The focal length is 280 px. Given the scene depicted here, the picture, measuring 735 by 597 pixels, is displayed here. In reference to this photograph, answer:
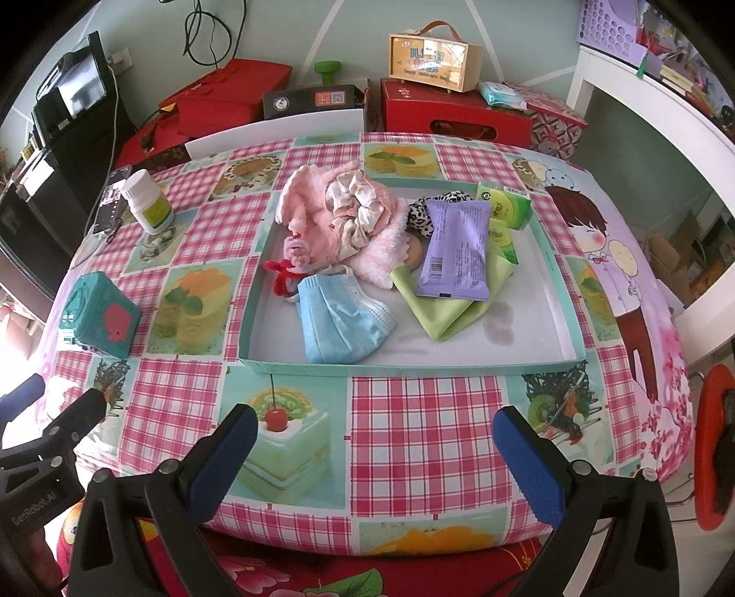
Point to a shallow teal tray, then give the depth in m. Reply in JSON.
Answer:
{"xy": [558, 285], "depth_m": 0.240}

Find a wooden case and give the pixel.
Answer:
(434, 60)

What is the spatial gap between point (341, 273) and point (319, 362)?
0.09m

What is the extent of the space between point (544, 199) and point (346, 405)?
39.1 cm

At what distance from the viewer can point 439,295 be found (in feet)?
0.76

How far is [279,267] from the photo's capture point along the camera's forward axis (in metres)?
0.24

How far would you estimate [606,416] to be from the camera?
19.0 cm

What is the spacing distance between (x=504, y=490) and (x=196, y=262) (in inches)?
15.54

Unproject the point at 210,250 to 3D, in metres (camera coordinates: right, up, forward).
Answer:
(-0.201, 0.091, 0.301)

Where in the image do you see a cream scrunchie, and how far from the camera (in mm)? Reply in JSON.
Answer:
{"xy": [359, 207], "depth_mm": 253}

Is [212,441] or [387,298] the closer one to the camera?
[212,441]

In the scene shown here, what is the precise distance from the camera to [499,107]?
1.466ft

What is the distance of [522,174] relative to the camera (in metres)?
0.36

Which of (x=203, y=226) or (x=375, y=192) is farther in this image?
(x=203, y=226)

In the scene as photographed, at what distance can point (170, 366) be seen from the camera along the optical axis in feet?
0.77

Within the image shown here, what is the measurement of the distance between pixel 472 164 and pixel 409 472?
16.77 inches

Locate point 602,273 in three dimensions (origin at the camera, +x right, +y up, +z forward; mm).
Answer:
(287, 63, 263)

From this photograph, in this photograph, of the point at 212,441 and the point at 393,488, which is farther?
the point at 393,488

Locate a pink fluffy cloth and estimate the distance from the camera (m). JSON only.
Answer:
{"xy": [317, 202], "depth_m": 0.267}

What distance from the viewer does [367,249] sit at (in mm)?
249

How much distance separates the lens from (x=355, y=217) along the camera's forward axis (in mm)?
254

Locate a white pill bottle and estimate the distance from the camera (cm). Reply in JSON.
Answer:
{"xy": [149, 202], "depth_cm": 28.5}

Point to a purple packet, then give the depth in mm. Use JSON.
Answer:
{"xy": [455, 248], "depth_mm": 232}
